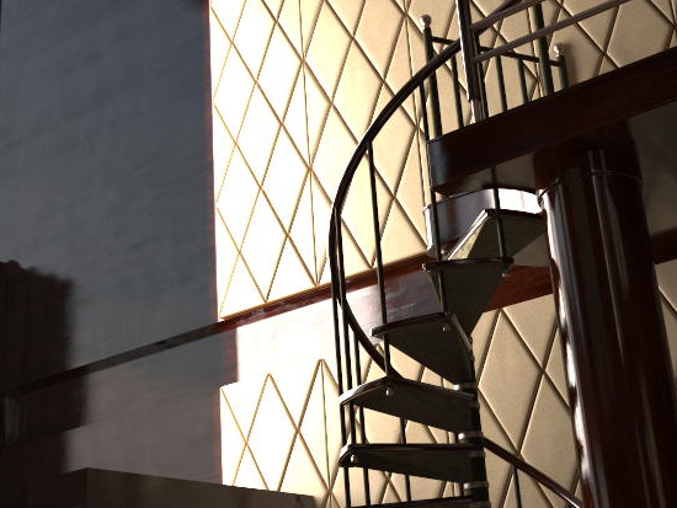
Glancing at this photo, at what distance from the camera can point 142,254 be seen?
5.77m

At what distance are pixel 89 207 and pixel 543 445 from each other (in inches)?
124

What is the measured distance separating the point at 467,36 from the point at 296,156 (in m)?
1.87

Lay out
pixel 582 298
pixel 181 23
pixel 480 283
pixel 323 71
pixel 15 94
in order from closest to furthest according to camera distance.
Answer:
pixel 582 298
pixel 480 283
pixel 323 71
pixel 181 23
pixel 15 94

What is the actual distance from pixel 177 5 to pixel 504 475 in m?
3.36

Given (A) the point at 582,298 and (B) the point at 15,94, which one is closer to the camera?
(A) the point at 582,298

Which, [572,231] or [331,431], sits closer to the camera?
[572,231]

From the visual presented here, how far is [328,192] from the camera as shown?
5058 mm

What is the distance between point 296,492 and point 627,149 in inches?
89.6

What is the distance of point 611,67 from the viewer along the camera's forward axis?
170 inches

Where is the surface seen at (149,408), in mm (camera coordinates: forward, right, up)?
(5443, -927, -765)

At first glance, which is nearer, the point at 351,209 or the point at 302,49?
the point at 351,209

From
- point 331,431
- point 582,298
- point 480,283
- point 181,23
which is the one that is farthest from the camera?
point 181,23

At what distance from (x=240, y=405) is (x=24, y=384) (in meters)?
1.64

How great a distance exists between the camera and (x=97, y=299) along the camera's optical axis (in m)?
5.89

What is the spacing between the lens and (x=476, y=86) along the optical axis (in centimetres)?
342

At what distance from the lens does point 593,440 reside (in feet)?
9.67

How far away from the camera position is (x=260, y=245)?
523 cm

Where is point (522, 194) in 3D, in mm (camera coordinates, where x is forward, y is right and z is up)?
(3667, 623, 200)

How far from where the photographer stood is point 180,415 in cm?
530

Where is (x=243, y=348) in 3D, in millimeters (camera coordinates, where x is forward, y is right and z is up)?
(5262, -454, -454)

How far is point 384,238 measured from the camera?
478 cm

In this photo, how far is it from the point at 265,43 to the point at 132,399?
1.93 meters
